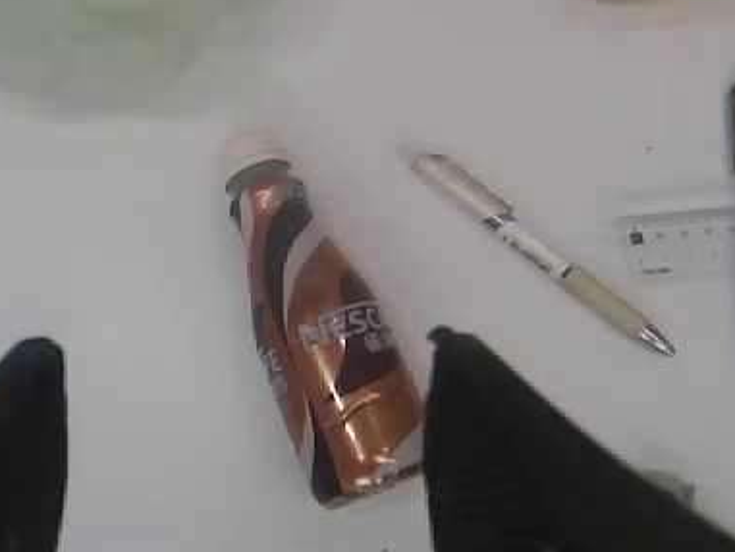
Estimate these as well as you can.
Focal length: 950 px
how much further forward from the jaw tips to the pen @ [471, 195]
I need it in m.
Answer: The pen @ [471, 195]: 0.306 m.
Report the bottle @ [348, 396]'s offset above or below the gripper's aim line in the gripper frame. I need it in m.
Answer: Move the gripper 0.154 m down.
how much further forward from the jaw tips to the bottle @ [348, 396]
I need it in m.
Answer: The bottle @ [348, 396]: 0.219 m.
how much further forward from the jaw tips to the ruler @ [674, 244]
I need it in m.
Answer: The ruler @ [674, 244]: 0.286 m.
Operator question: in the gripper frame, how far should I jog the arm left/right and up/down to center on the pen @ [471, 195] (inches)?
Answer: The sideways and vertical offset from the gripper's axis to the pen @ [471, 195] is 4.3 in to the right and 4.1 in down.
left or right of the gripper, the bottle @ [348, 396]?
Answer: Right, as far as I can tell.
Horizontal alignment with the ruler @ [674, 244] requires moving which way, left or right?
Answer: Right, that's it.
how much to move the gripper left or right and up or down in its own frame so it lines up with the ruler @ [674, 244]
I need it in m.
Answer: Move 0.196 m to the right and 0.118 m down.
